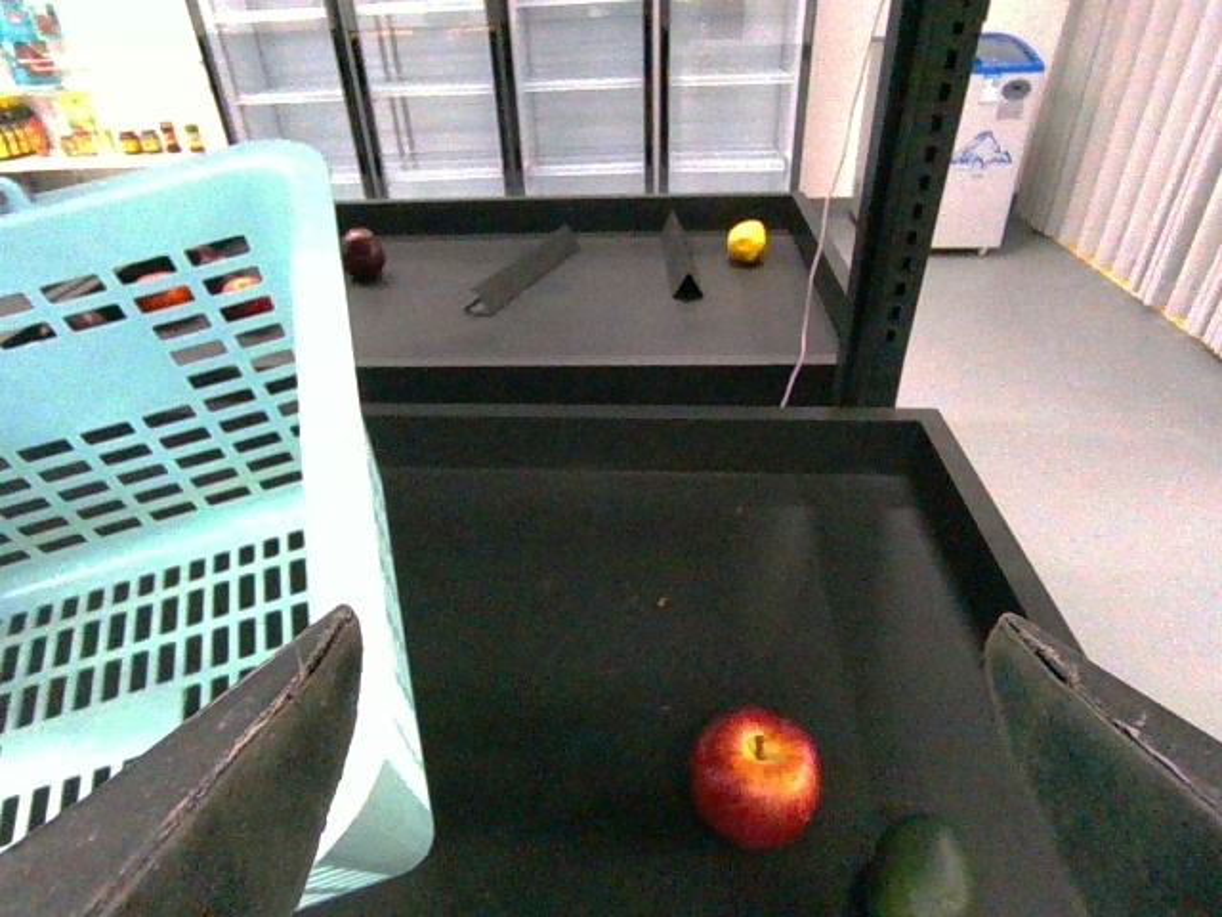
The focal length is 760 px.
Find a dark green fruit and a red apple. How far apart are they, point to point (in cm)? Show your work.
Dark green fruit: pixel (921, 870), depth ≈ 42.7 cm
Red apple: pixel (755, 774), depth ≈ 46.6 cm
Gap in the image plane ≈ 9.6 cm
Depth gap = 46.6 − 42.7 = 3.9 cm
Straight-line distance = √(gap in the image plane² + depth gap²) = √(9.6² + 3.9²) = 10.4 cm
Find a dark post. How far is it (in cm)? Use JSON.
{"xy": [907, 191], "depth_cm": 68.9}
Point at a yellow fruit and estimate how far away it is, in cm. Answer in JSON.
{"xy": [745, 241], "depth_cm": 134.9}
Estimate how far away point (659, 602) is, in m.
0.673
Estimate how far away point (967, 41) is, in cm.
61.6
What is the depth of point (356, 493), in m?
0.190
